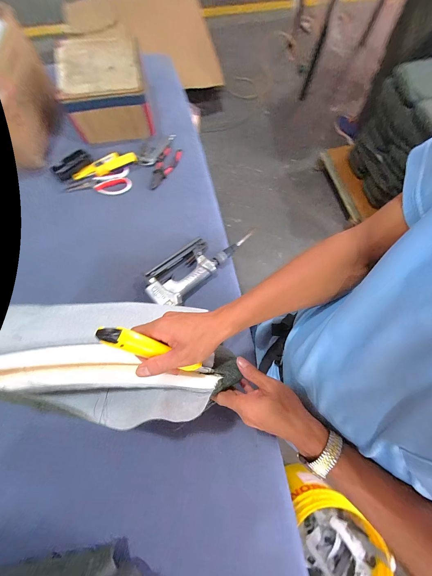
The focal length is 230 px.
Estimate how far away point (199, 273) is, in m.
0.563
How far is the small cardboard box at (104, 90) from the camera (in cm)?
65.7
